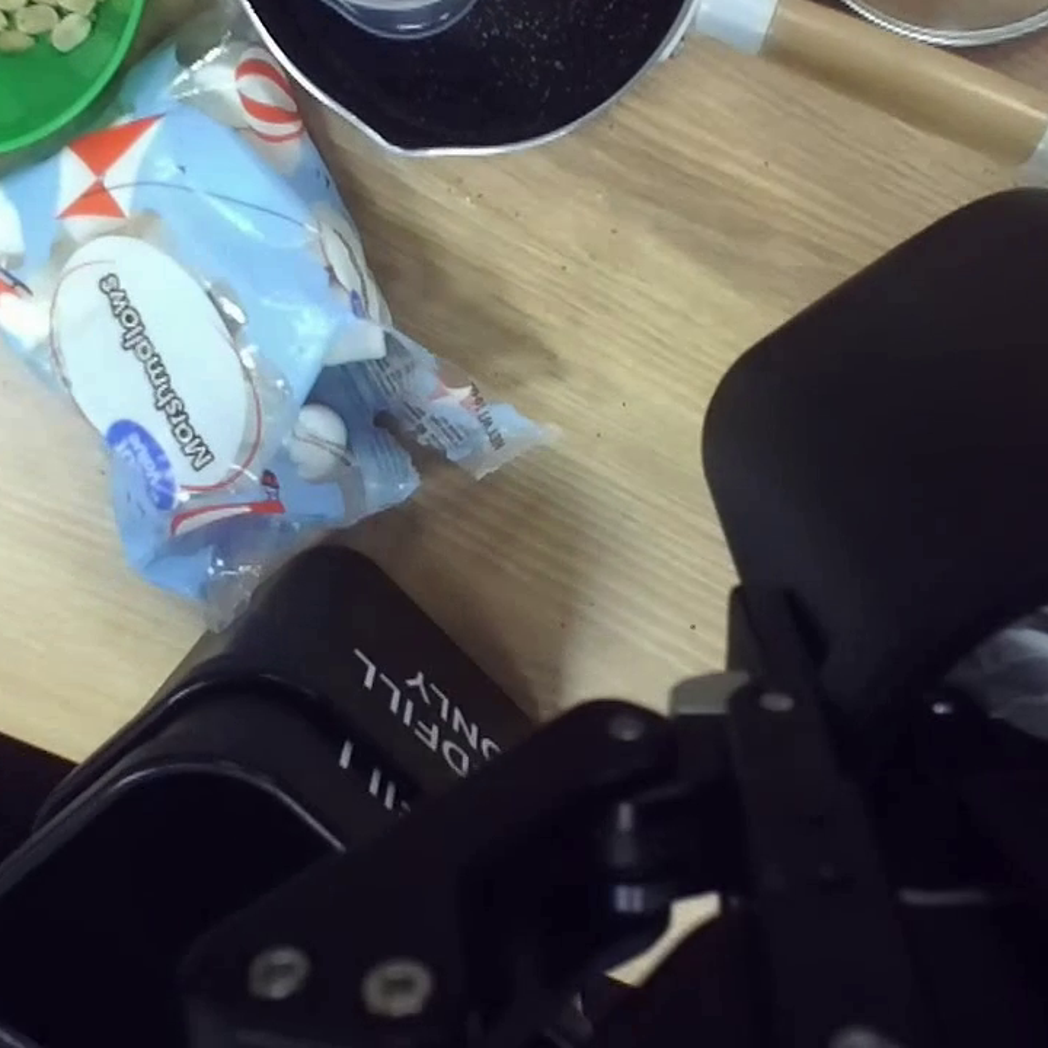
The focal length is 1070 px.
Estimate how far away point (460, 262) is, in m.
0.463
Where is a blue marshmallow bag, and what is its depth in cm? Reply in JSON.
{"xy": [159, 252], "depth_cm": 38.5}
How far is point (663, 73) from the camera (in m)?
0.441
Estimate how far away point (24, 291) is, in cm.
39.9
